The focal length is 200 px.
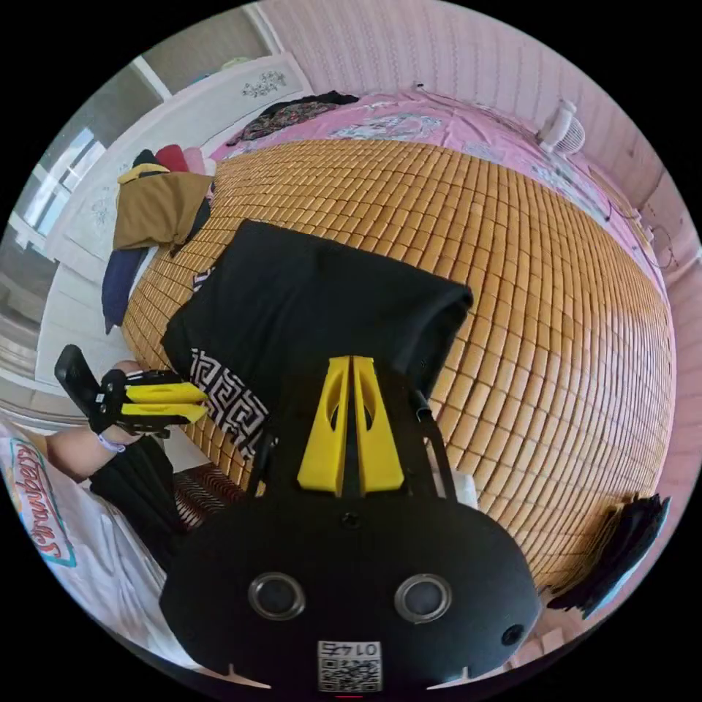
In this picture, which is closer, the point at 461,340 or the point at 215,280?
the point at 461,340

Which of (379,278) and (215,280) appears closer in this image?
(379,278)

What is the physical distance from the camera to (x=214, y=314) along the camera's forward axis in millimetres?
276

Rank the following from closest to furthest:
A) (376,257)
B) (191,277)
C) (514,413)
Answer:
(514,413) → (376,257) → (191,277)

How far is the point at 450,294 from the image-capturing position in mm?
210

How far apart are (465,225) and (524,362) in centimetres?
21.5

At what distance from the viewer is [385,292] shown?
0.752 feet

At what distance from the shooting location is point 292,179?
347 mm

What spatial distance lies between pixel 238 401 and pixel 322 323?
0.14m

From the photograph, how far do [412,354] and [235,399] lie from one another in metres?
0.22

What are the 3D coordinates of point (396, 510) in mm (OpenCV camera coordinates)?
(12, 41, 45)

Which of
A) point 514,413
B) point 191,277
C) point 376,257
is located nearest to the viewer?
point 514,413

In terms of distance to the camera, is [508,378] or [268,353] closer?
[508,378]

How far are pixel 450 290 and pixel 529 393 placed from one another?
154 millimetres

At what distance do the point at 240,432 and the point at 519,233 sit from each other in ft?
1.64

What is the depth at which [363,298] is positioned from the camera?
233 millimetres

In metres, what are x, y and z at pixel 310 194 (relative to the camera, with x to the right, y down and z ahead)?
(-0.081, -0.315, 0.320)

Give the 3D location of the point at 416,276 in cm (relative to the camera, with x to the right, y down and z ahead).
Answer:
(7.6, -9.6, 22.5)

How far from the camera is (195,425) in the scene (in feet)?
0.84

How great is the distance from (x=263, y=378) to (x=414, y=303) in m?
0.20

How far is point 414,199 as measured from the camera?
0.898ft

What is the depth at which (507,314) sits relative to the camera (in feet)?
0.68

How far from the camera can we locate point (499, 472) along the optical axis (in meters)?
0.17
